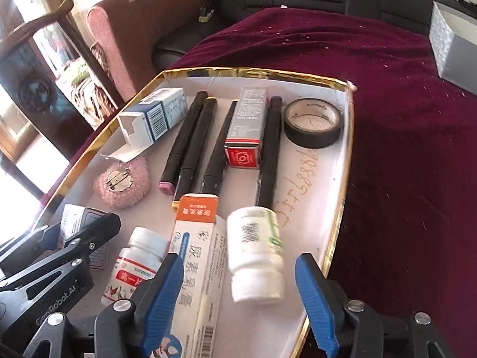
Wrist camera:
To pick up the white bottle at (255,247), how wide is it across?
around 3.2 cm

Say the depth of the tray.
around 13.2 cm

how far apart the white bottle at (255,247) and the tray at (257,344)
around 6.4 cm

